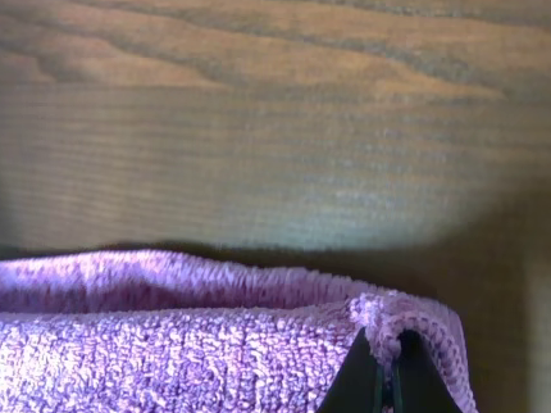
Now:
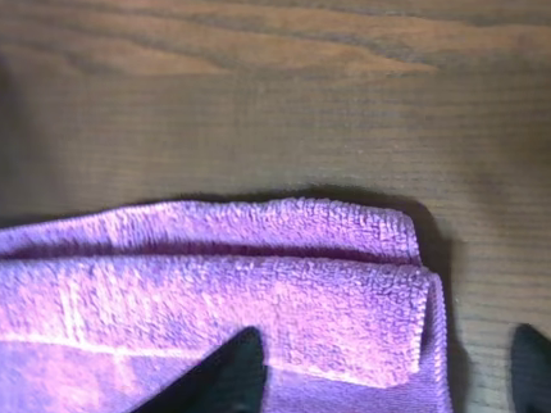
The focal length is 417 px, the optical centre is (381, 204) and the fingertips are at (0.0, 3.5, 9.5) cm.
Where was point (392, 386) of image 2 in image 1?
out of view
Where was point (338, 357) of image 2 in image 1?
out of view
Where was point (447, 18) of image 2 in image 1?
[520, 22]
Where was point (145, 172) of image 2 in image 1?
[122, 208]
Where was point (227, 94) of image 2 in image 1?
[220, 115]
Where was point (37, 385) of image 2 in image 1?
out of view
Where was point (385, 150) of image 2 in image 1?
[423, 206]
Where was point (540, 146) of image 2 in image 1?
out of view
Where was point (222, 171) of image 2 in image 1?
[212, 214]
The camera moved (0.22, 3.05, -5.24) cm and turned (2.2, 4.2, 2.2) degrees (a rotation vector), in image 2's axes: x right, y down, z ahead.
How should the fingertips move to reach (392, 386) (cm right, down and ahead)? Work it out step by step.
Match in image 1: out of view, so can't triangulate
Depth by eye ≈ 17.9 cm
Right of the camera = (x − centre x) × depth ÷ focal length = (392 − 381) × 17.9 ÷ 417 = 0.5 cm
Down from the camera = (y − centre y) × depth ÷ focal length = (386 − 204) × 17.9 ÷ 417 = 7.8 cm
Offset = (right, down, depth) − fingertips = (0.5, 7.8, 17.9) − (0.0, 3.5, 9.5) = (0.5, 4.3, 8.4) cm
Is that point where the fingertips would close? no
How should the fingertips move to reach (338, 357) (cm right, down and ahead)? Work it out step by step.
Match in image 1: out of view, so can't triangulate
Depth by eye ≈ 18.0 cm
Right of the camera = (x − centre x) × depth ÷ focal length = (338 − 381) × 18.0 ÷ 417 = -1.9 cm
Down from the camera = (y − centre y) × depth ÷ focal length = (357 − 204) × 18.0 ÷ 417 = 6.6 cm
Offset = (right, down, depth) − fingertips = (-1.9, 6.6, 18.0) − (0.0, 3.5, 9.5) = (-1.9, 3.1, 8.5) cm
Is that point where the fingertips would close? no
